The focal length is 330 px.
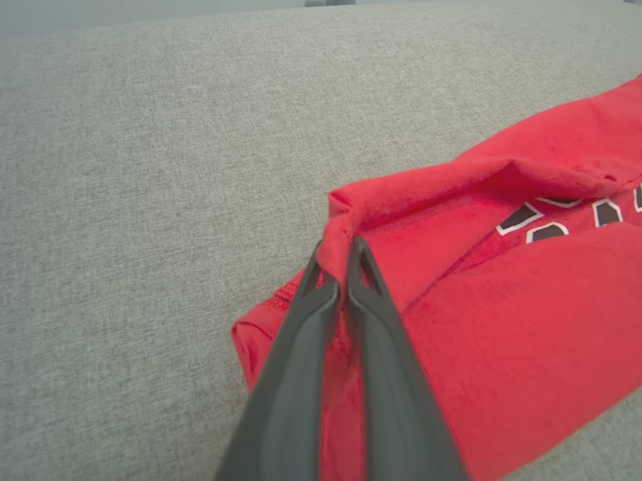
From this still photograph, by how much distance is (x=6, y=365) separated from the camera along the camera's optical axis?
0.122 m

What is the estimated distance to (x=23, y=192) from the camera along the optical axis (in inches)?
6.17

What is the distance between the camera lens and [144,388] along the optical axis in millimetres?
123

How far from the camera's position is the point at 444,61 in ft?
0.764

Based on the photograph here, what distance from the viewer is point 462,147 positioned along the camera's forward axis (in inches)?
7.51

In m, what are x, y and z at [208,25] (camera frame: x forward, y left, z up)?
(0.238, 0.084, 0.162)

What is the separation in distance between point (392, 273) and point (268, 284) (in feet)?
0.176

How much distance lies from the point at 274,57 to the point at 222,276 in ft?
0.537

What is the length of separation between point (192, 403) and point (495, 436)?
11.8 cm

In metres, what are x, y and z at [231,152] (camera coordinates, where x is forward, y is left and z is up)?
(0.178, 0.048, 0.048)

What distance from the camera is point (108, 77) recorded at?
201mm

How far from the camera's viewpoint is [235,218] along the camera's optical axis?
0.158 metres

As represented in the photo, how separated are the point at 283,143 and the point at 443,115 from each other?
0.343ft

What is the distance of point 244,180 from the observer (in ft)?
0.555

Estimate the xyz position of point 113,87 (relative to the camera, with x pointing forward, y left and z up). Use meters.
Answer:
(0.197, 0.127, 0.094)

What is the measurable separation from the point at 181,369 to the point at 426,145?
6.65 inches

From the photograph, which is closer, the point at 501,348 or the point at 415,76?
the point at 501,348

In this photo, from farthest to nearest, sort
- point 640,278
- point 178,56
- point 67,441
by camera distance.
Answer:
point 178,56, point 640,278, point 67,441

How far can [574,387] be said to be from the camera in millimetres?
138

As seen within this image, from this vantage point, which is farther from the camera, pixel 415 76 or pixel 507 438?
pixel 415 76

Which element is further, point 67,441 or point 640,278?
point 640,278

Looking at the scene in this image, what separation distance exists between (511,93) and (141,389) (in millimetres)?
281

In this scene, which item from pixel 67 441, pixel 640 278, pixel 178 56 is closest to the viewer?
pixel 67 441
